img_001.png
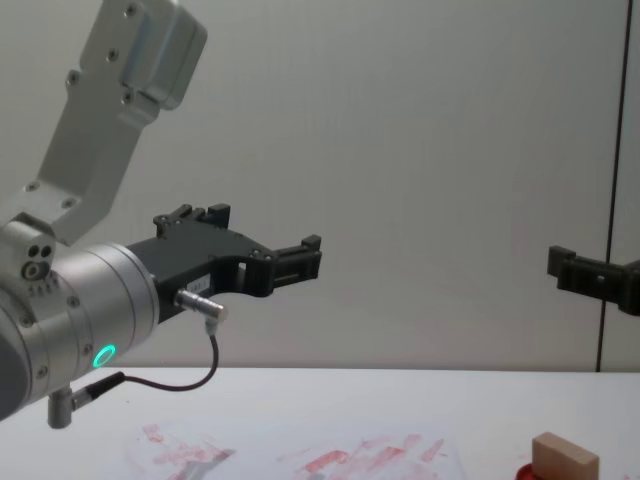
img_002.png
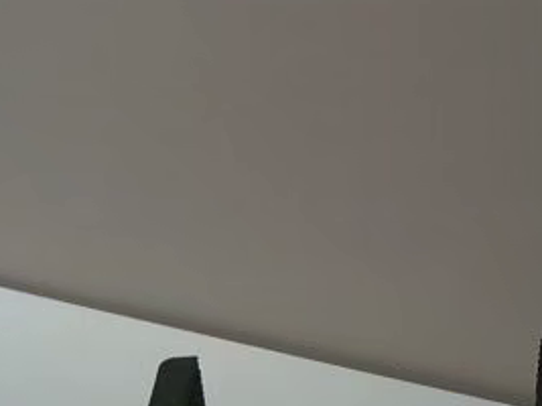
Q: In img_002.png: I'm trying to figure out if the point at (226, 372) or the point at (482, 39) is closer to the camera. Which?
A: point at (482, 39)
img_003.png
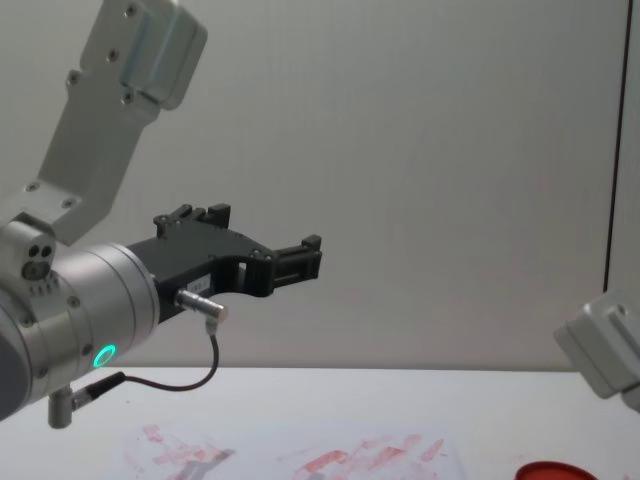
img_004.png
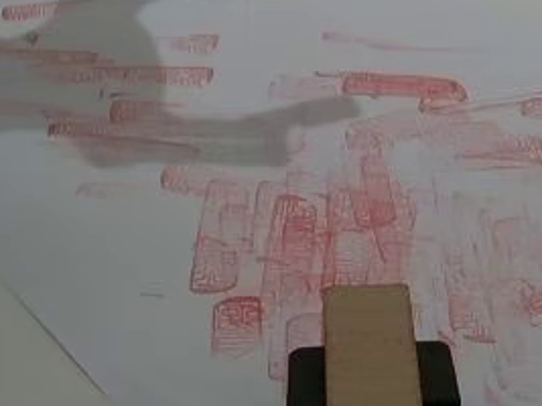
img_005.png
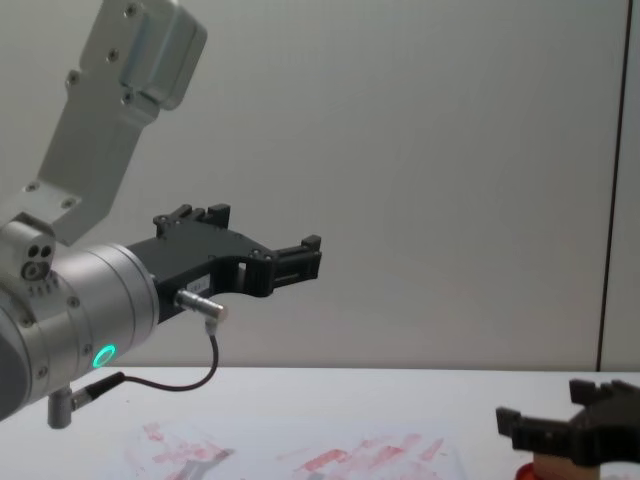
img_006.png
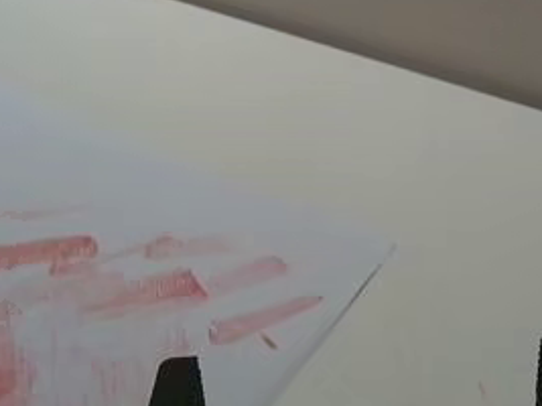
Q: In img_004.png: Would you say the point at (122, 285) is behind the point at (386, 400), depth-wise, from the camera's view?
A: yes
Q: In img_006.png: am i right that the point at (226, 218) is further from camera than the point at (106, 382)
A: yes
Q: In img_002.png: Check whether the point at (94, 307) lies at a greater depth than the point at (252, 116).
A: yes
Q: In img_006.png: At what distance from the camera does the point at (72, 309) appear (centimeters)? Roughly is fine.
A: 28
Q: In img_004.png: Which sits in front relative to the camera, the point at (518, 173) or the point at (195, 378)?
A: point at (195, 378)
